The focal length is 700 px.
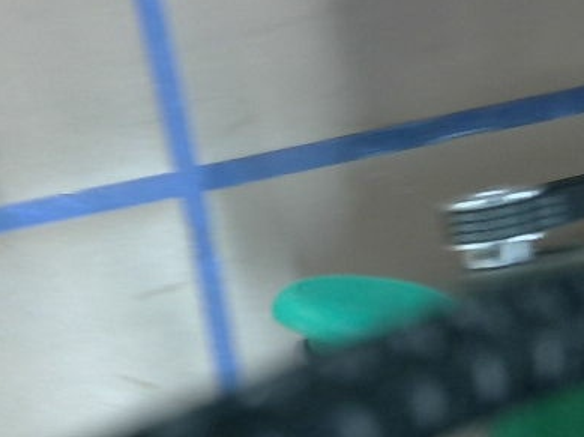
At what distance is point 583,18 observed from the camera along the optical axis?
10.58 inches

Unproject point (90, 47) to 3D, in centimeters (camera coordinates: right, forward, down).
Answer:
(-7.6, 26.9, -6.5)

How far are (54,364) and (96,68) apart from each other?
0.12 meters

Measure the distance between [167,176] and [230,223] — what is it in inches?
1.20

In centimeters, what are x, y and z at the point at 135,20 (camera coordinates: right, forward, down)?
(-5.9, 26.8, -7.4)

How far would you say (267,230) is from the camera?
27.6 centimetres

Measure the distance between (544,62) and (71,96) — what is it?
0.18 meters

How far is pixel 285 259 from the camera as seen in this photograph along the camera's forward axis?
10.92 inches

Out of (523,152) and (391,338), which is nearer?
(391,338)

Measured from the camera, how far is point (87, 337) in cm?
28.1

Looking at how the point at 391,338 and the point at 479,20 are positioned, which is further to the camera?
the point at 479,20

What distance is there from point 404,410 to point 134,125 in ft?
0.59

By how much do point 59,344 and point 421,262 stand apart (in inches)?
5.93

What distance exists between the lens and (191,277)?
0.913 feet

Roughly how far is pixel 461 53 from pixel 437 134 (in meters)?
0.03

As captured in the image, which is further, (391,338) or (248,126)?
(248,126)

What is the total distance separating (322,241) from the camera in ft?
0.91

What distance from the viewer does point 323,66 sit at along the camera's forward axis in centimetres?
27.0

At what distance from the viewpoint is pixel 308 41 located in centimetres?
26.9

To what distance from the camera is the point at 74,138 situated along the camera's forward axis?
0.896 feet

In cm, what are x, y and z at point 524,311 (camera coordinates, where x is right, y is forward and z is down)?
(5.1, 15.2, 2.0)
